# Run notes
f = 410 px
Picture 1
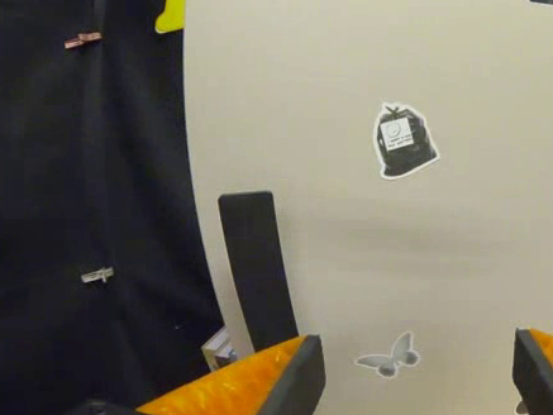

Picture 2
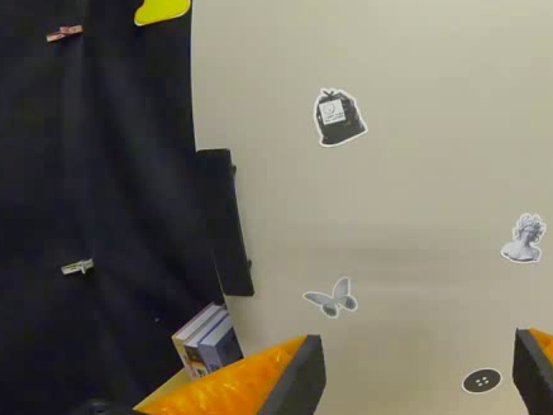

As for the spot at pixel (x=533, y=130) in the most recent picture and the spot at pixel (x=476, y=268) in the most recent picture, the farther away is the spot at pixel (x=476, y=268) in the most recent picture.
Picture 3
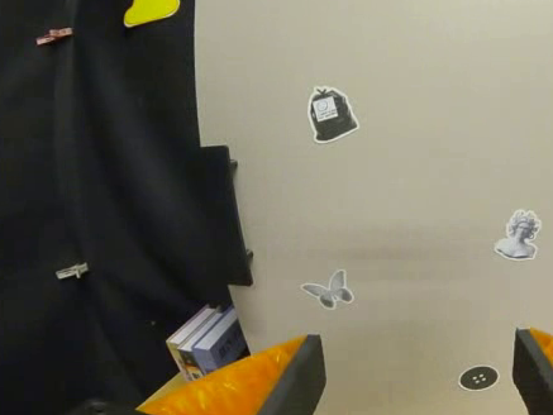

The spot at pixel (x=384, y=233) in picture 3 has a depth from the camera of 0.356 m.
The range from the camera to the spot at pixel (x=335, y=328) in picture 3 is 0.412 m.
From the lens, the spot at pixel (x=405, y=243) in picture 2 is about 0.343 m away.
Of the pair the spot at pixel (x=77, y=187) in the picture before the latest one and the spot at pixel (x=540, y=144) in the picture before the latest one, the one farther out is the spot at pixel (x=77, y=187) in the picture before the latest one.
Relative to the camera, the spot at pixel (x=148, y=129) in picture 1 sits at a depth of 0.960 m.
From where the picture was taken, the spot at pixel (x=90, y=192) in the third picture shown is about 1.011 m away.
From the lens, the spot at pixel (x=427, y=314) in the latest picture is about 0.367 m away.
